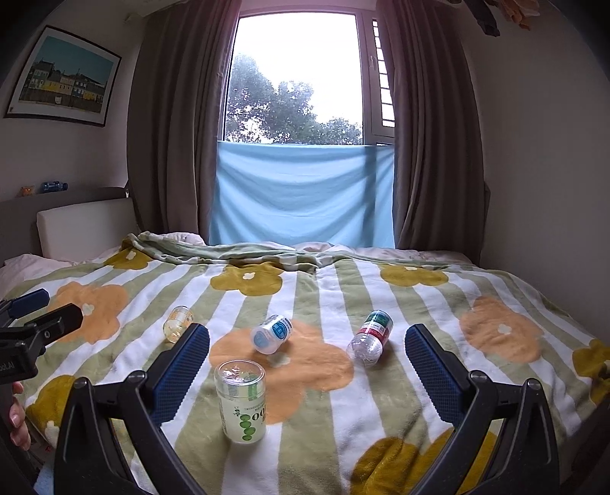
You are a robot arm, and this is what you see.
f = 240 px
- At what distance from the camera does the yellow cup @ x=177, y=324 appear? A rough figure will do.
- 0.43 m
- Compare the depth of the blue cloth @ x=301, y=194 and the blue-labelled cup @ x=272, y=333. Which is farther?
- the blue cloth
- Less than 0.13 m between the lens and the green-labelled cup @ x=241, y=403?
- no
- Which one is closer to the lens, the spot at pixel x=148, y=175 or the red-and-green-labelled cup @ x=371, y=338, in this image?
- the red-and-green-labelled cup @ x=371, y=338
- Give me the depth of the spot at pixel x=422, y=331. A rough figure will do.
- 0.10 m
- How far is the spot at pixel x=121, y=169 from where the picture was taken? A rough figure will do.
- 1.01 m
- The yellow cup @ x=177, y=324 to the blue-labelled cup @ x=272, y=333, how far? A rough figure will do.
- 0.20 m
